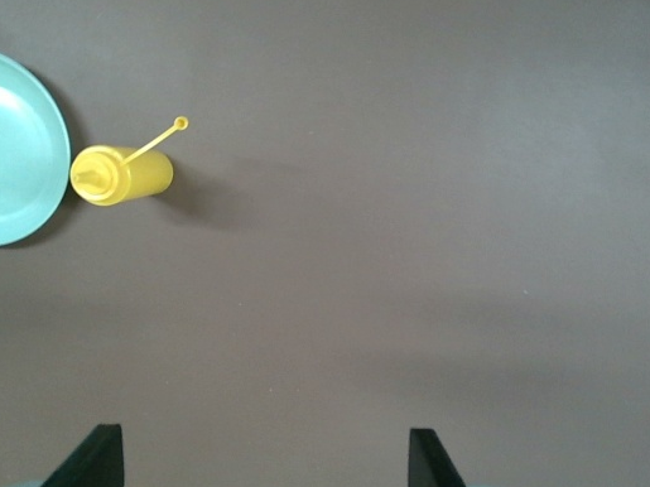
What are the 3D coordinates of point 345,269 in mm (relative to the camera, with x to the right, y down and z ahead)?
(22, 29, 546)

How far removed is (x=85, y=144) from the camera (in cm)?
50.9

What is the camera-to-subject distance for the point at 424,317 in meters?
0.562

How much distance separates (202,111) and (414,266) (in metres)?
0.284

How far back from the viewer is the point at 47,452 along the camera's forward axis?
56.4 cm

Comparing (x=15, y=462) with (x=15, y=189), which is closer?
(x=15, y=189)

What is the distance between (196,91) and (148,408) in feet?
1.200

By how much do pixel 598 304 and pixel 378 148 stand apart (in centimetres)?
31.4

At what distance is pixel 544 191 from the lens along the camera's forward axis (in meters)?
0.546

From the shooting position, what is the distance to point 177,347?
1.809 ft

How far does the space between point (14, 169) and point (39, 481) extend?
0.378 metres

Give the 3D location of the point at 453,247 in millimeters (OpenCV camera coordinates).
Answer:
(143, 5, 550)

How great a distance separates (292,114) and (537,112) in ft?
0.852

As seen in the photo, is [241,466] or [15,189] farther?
[241,466]

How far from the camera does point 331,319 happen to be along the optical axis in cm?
55.6

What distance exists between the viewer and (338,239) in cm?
54.0

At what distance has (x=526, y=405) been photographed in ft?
1.929

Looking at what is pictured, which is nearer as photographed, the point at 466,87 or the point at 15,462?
the point at 466,87

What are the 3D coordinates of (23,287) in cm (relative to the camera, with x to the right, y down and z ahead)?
(-34.0, 4.9, 53.0)

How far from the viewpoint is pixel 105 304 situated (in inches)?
21.20

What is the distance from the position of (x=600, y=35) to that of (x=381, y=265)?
327mm
